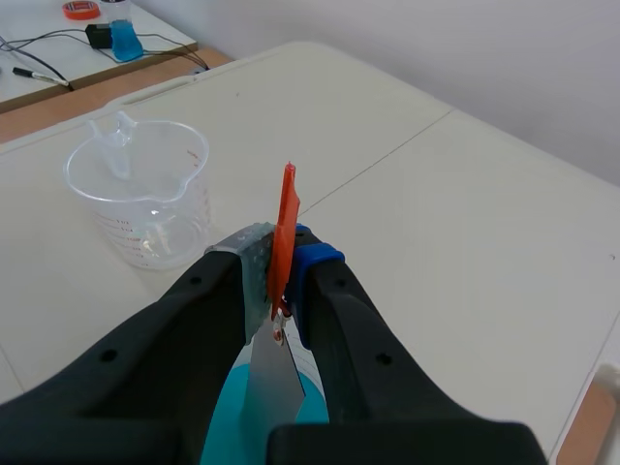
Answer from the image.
Camera-to-spot at pixel (x=81, y=272) range?
Around 303 mm
Who's farther from the camera here, the spot at pixel (x=604, y=368) or the spot at pixel (x=234, y=14)?
The spot at pixel (x=234, y=14)
From the spot at pixel (x=207, y=110), how far is the spot at pixel (x=604, y=368)?
Around 465 mm
how far past the spot at pixel (x=207, y=110) is the spot at pixel (x=79, y=73), depth-wise
Around 416 mm
What depth does the camera see the spot at pixel (x=280, y=28) at?
Around 833 mm
what's the real distance the spot at pixel (x=234, y=14) to the spot at pixel (x=81, y=272)
Around 821 mm
Give me the depth of the spot at pixel (x=195, y=247).
Around 312 mm
